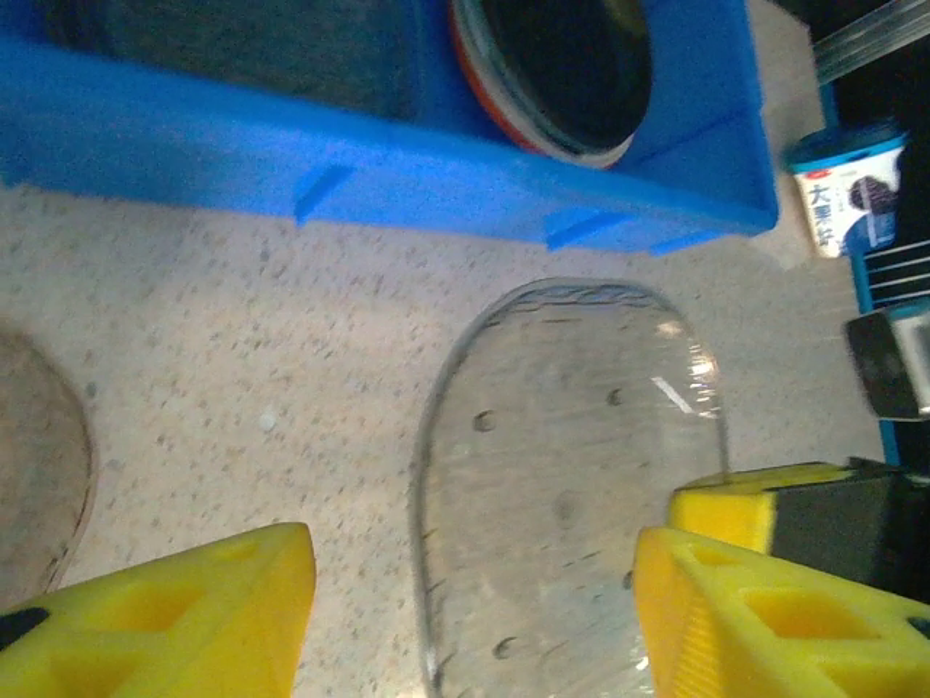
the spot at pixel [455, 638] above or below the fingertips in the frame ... below
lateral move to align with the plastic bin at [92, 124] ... left by 9.3 cm
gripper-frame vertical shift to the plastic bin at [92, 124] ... up by 6.0 cm
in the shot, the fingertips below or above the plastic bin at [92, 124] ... below
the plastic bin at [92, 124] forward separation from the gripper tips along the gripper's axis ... 7.6 cm
